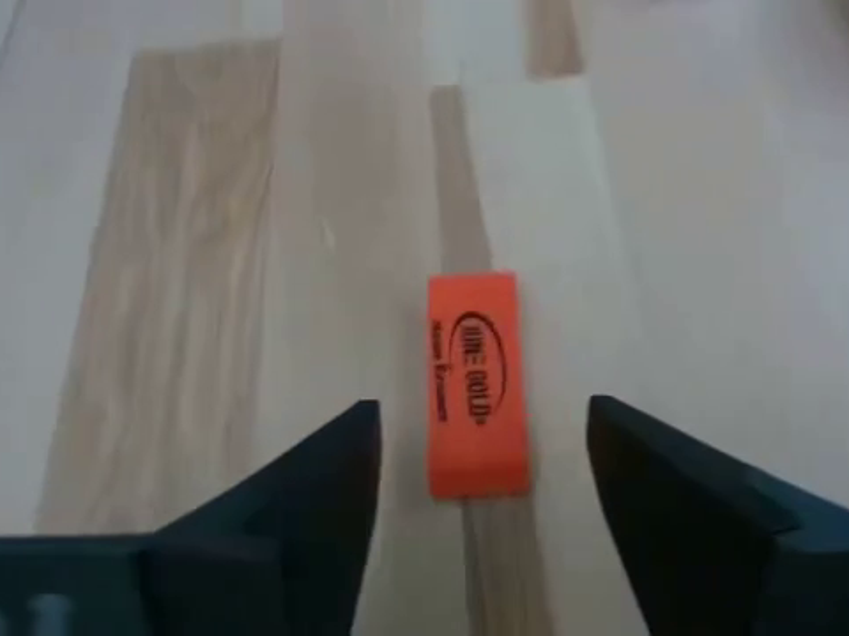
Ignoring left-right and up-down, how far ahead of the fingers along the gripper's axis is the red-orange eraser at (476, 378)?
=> 14 millimeters
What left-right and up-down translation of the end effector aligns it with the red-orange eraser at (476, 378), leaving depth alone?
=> left 0 millimeters / up 3 millimeters
